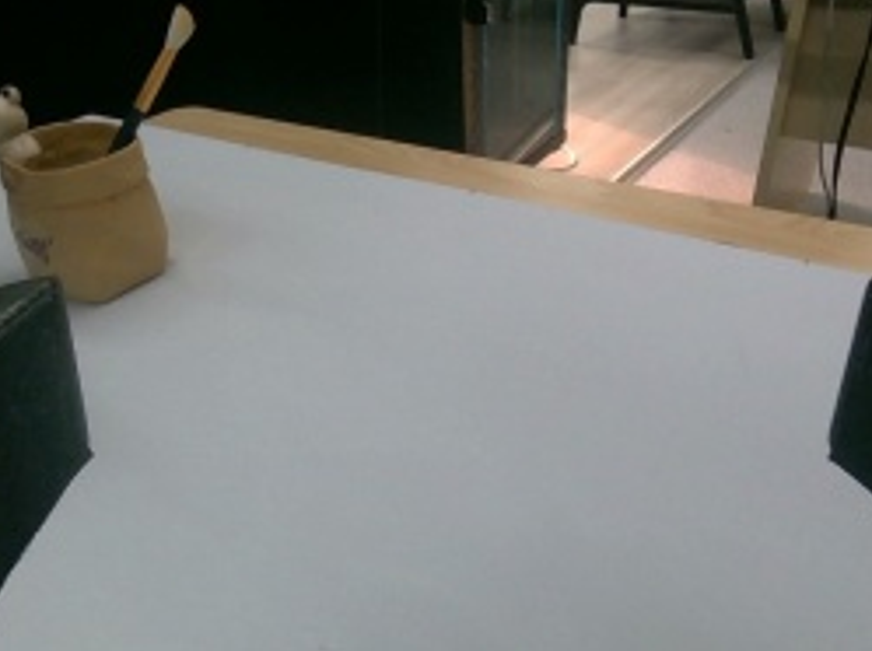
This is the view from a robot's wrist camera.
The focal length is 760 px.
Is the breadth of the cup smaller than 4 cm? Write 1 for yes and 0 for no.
0
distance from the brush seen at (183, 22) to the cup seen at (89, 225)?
11.1 cm
